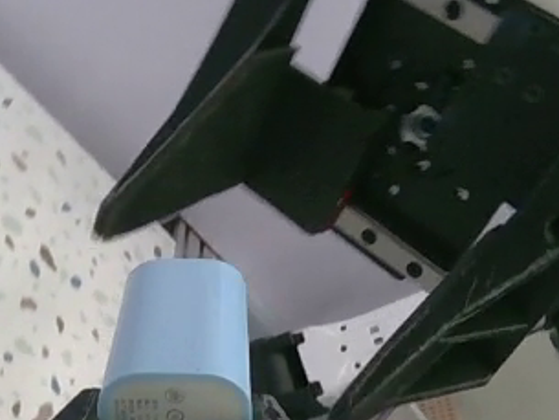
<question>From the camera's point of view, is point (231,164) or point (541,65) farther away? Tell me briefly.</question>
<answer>Farther: point (231,164)</answer>
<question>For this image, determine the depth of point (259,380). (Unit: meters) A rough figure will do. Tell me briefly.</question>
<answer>The depth is 0.60 meters.</answer>
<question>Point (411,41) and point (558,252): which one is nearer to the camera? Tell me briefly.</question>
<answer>point (558,252)</answer>
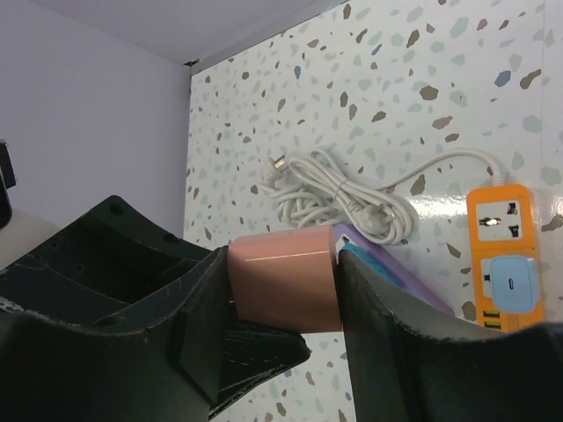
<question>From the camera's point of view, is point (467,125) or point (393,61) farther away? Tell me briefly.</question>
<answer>Farther: point (393,61)</answer>
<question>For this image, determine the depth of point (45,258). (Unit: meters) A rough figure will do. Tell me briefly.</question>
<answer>The depth is 0.15 meters.</answer>
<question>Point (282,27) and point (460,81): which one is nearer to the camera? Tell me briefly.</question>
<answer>point (460,81)</answer>
